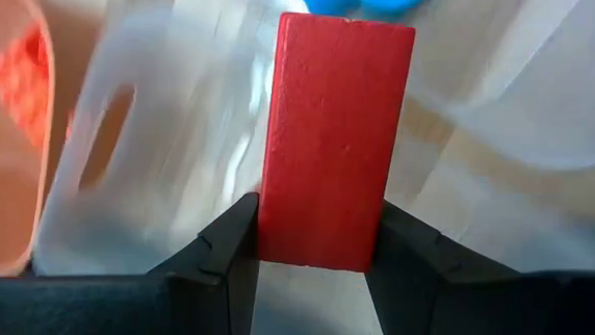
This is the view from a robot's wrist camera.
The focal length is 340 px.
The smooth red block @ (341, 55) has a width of 29 millimeters.
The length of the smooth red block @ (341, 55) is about 60 millimeters.
